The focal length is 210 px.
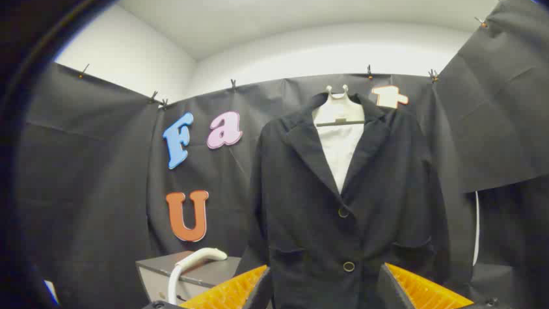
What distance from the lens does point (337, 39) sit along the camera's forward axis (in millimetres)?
1285

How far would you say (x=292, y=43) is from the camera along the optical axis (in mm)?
1428

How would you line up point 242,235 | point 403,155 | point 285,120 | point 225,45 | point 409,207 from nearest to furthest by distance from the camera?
point 409,207 → point 403,155 → point 285,120 → point 242,235 → point 225,45

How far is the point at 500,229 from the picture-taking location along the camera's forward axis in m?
0.404

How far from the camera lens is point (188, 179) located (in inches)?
43.38

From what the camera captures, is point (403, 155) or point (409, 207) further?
point (403, 155)

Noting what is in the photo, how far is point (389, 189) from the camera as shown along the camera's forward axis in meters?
0.371

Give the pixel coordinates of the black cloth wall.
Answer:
[94, 208]

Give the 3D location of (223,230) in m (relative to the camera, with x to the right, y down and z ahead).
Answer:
(-0.274, 0.415, 0.965)

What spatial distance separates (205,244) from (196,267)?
447mm

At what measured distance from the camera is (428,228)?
306mm

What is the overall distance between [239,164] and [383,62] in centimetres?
110.1

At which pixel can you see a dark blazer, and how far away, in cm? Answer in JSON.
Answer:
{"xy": [346, 222], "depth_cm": 36.8}

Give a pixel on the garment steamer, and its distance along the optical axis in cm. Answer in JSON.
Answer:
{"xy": [192, 263], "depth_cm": 57.4}

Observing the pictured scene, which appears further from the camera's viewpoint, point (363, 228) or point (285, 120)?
point (285, 120)

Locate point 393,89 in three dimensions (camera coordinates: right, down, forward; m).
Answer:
(0.594, -0.428, 0.940)

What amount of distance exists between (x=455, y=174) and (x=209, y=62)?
6.896ft

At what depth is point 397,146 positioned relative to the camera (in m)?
0.407

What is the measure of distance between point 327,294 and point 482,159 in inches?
31.80

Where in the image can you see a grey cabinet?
[164,278]

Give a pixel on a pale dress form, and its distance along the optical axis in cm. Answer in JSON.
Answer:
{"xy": [341, 138], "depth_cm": 46.7}

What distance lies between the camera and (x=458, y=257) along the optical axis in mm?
531
